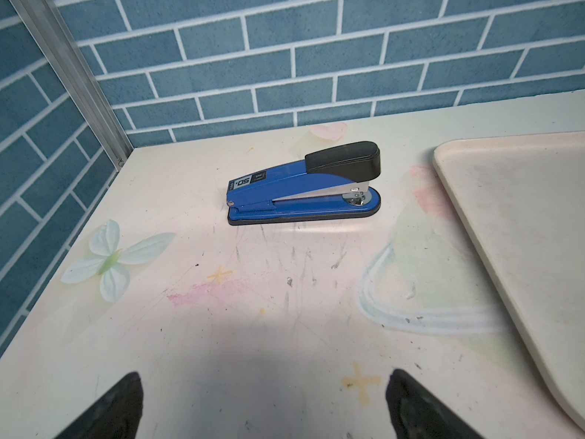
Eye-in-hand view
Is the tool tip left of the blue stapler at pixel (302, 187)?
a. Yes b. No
a.
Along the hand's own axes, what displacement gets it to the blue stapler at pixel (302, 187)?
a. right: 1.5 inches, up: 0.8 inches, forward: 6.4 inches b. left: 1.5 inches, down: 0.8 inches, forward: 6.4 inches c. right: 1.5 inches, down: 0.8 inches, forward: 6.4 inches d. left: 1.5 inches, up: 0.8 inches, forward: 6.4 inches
a.
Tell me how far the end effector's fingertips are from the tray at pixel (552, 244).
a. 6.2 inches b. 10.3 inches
b.
